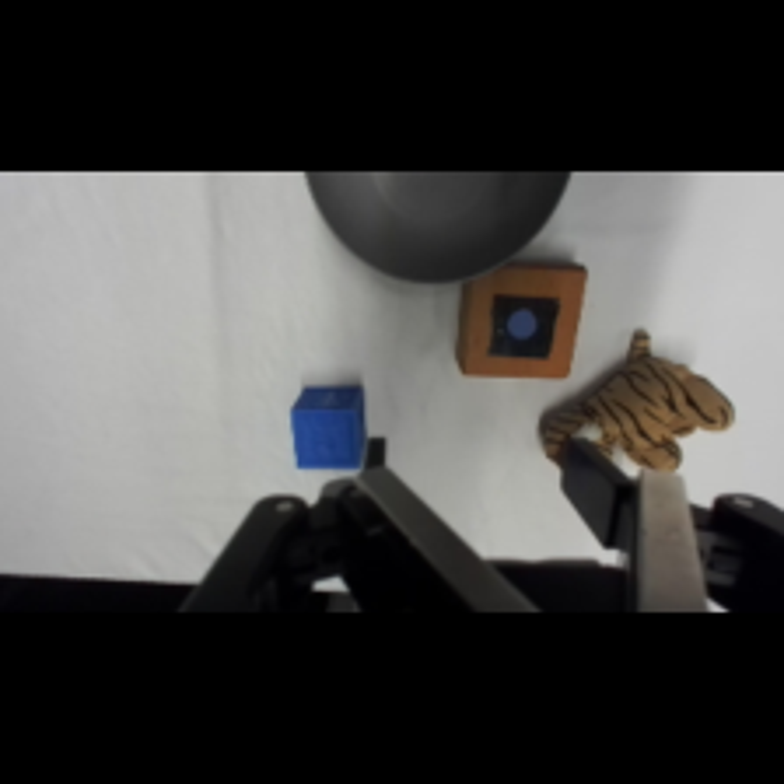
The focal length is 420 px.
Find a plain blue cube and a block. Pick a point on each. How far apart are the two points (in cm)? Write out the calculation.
Plain blue cube: at (327, 421), depth ~ 36.1 cm
Block: at (519, 320), depth ~ 33.7 cm
Offset in the image plane ~ 17.7 cm
Depth offset = 36.1 - 33.7 = 2.4 cm
Distance = sqrt(offset in the image plane**2 + depth offset**2) = sqrt(17.7**2 + 2.4**2) = 17.9 cm
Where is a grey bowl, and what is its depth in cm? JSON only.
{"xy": [421, 225], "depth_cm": 34.4}
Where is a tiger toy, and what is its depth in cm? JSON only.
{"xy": [649, 404], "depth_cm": 33.8}
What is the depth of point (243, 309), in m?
0.378
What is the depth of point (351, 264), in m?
0.361
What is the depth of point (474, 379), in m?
0.394
